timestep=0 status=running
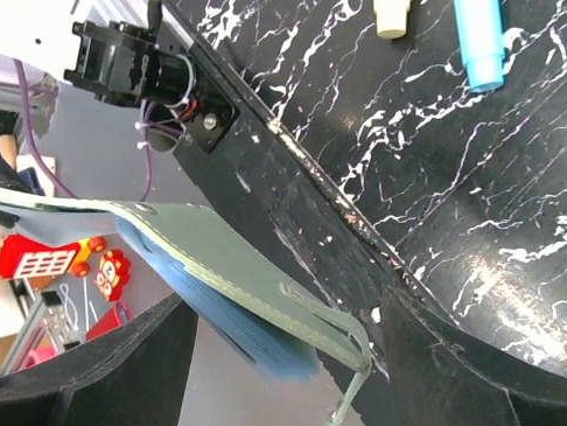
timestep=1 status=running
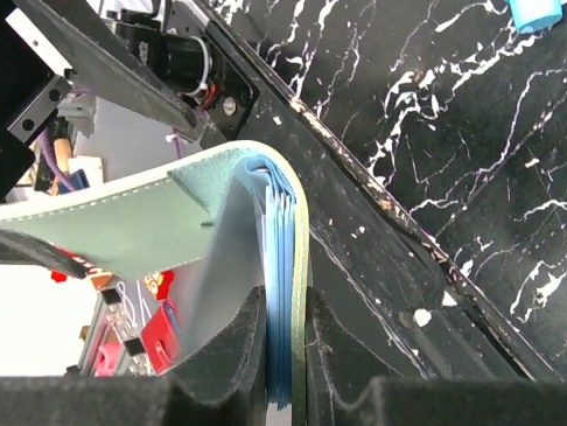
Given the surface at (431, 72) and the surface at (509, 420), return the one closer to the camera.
the surface at (509, 420)
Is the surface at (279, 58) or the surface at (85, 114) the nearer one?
the surface at (279, 58)
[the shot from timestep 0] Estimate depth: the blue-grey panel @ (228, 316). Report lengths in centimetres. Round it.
around 13 centimetres
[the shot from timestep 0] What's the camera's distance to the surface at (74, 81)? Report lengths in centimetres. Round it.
around 48 centimetres
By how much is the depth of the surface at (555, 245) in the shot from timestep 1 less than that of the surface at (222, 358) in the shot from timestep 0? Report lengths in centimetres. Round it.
27 centimetres
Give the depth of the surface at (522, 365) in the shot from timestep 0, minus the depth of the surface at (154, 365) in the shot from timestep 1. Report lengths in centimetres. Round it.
-61 centimetres
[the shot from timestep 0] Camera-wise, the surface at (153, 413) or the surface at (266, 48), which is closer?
the surface at (153, 413)
